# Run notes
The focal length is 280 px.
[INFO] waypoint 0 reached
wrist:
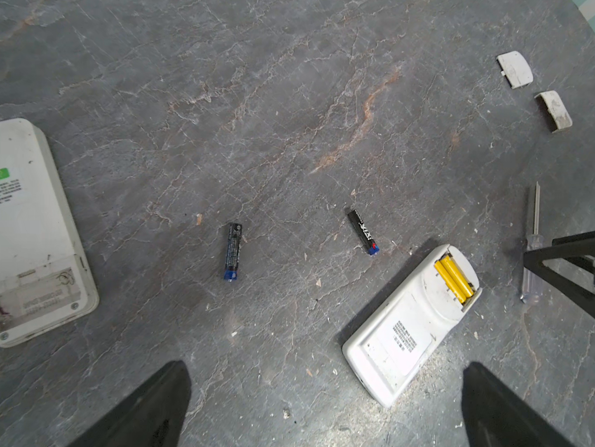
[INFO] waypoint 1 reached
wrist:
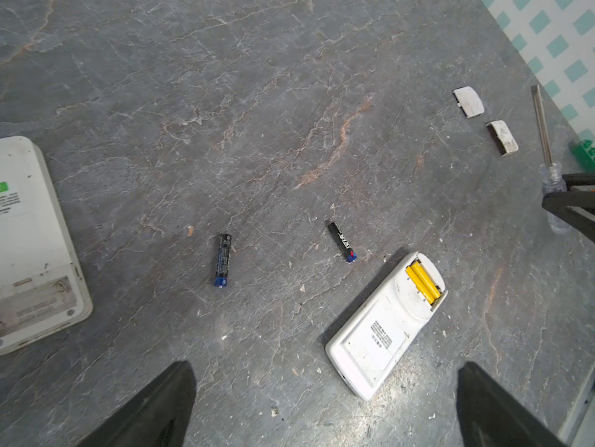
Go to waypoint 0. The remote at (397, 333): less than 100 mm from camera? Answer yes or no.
No
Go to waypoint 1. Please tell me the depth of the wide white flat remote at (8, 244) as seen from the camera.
207 mm
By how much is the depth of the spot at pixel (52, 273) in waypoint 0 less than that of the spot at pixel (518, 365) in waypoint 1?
101 mm
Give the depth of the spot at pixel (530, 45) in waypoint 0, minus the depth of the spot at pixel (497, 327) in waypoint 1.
82 mm
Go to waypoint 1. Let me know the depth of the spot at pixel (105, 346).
214 mm
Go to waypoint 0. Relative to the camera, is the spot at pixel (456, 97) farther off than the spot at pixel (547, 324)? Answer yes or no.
Yes
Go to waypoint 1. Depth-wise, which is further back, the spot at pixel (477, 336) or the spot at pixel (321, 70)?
The spot at pixel (321, 70)
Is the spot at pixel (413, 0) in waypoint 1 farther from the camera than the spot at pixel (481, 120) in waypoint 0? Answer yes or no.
Yes
